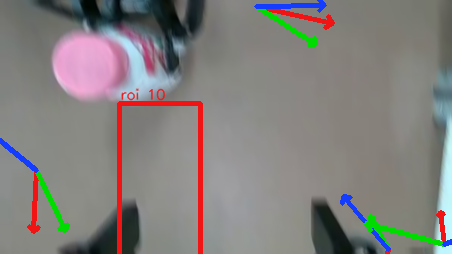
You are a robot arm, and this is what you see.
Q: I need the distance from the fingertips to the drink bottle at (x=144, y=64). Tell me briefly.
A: I estimate 0.147 m.
